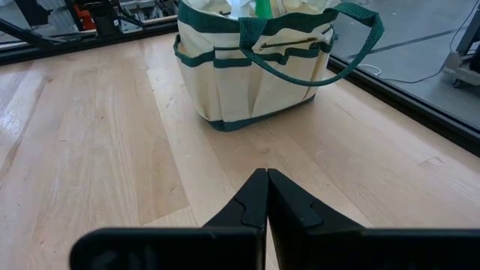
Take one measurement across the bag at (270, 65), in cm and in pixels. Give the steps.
Real span ≈ 17.8 cm
Edges: (179, 65), (356, 65)
Span in pixels = 356 − 179 = 177 px
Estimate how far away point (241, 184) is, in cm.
25.1
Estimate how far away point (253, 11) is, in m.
0.264
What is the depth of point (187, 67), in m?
0.257
